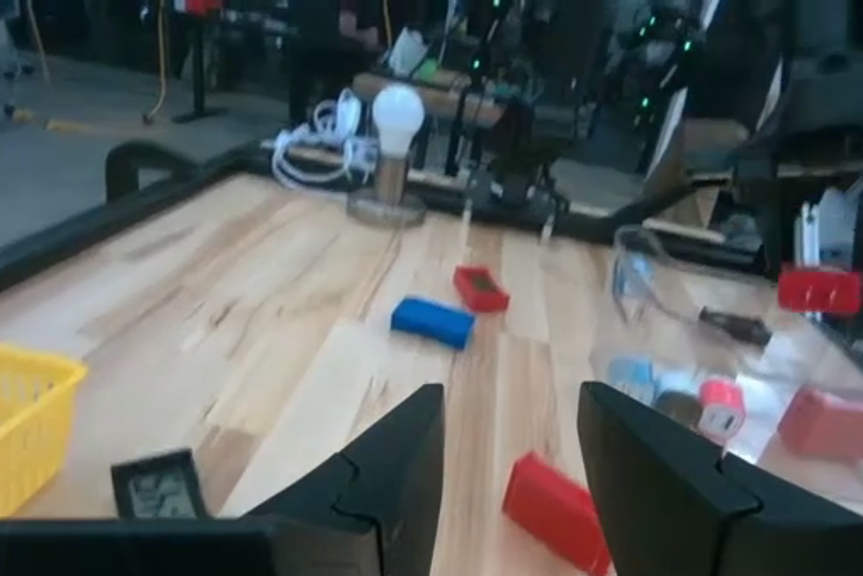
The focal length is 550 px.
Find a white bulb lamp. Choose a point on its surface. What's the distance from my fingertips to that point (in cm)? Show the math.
Where the fingertips would meet: pixel (520, 406), depth ≈ 11.0 cm
White bulb lamp: pixel (384, 206), depth ≈ 67.0 cm
Ahead = object depth - fingertip depth = 67.0 - 11.0 = 56.0 cm
Right of the fingertips ≈ -11.3 cm
Down from the fingertips ≈ -14.6 cm
Straight-line distance = sqrt(ahead^2 + right^2 + down^2) = sqrt(56.0^2 + (-11.3)^2 + (-14.6)^2) = 59.0 cm
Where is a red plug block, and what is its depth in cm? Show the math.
Pixel: (486, 298)
Opposite edges: (457, 289), (502, 289)
Size in the image = 502 - 457 = 45 px
Real size ≈ 4.2 cm
Depth = focal length * real size / size in the image = 550 * 4.2 / 45 = 51.3 cm
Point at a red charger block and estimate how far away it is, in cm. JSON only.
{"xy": [833, 427], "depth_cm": 36.5}
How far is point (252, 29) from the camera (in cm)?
436.4
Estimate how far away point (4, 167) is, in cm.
298.7
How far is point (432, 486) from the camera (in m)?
0.086
